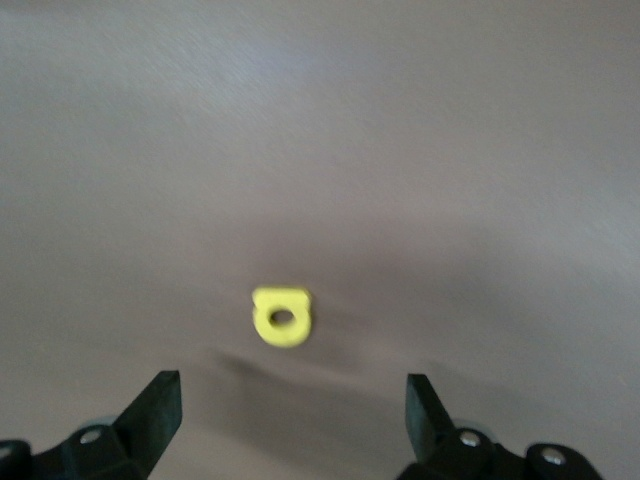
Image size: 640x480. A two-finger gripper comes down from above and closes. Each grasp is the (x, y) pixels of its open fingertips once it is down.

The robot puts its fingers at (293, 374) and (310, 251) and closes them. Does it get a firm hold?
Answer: Yes

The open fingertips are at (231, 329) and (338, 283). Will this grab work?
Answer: Yes

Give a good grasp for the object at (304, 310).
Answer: [[234, 311], [336, 312]]

